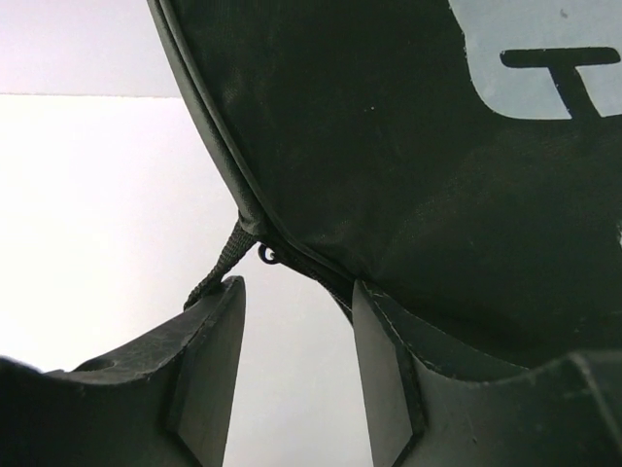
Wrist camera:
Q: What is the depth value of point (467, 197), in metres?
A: Estimated at 0.161 metres.
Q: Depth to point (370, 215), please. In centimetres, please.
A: Its depth is about 15.6 centimetres.
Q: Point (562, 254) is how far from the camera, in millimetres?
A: Looks like 165 millimetres.
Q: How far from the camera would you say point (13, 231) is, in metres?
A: Approximately 0.712 metres.
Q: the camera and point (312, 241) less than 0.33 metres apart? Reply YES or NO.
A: YES
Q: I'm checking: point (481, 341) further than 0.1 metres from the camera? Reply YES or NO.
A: YES
